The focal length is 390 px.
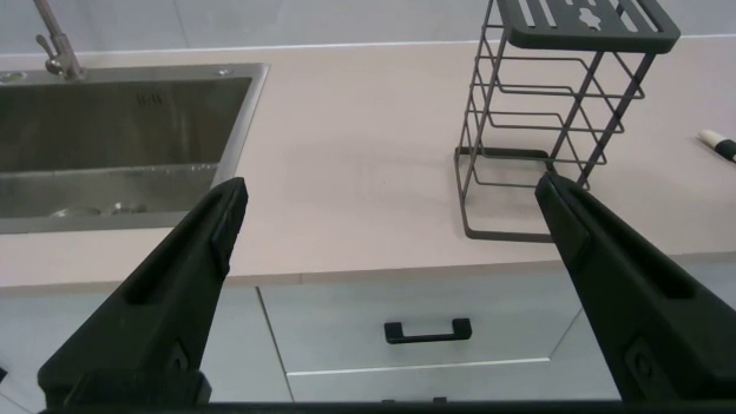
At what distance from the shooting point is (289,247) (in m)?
0.403

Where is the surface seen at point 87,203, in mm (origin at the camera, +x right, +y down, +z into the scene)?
(-523, -7, 721)

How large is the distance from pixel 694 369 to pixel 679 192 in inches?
20.08

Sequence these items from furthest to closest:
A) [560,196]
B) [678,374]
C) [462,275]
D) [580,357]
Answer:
[580,357] → [462,275] → [560,196] → [678,374]

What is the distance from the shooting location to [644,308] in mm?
80

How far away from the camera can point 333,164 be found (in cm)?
51.1

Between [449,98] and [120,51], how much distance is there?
0.699 metres

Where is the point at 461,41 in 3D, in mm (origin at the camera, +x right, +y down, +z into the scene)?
(204, -360, 849)

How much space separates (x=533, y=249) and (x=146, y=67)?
765 mm

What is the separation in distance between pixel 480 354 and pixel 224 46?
0.772 m

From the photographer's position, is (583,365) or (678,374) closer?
(678,374)

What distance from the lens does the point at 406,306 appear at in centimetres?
44.0

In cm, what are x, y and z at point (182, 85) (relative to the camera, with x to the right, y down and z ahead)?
(-34.3, -22.5, 71.7)

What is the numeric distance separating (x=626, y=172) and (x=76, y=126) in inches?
36.87

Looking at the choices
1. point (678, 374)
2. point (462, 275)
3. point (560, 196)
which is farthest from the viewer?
point (462, 275)

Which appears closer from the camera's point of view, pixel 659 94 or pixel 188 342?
pixel 188 342

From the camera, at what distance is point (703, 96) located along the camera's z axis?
648 millimetres

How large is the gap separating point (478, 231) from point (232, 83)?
21.19 inches

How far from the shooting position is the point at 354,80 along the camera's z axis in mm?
704

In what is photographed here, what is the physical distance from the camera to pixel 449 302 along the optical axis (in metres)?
0.441

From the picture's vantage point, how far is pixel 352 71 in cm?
73.2

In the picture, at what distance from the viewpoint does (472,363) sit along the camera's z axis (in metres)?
0.553

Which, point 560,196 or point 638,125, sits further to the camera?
point 638,125
